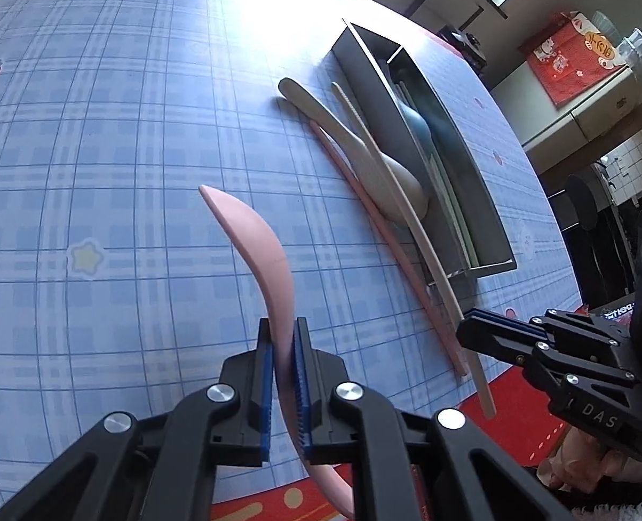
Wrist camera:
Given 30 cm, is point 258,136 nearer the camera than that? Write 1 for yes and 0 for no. 1
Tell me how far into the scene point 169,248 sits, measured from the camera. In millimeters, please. Looks like 151 mm.
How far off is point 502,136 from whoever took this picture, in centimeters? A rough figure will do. Roughly 52 cm from the viewpoint.
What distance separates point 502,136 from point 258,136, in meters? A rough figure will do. Close to 0.52 m.
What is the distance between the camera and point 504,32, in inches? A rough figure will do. About 53 in from the camera.
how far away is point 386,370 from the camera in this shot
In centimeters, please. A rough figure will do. That's 19 cm.
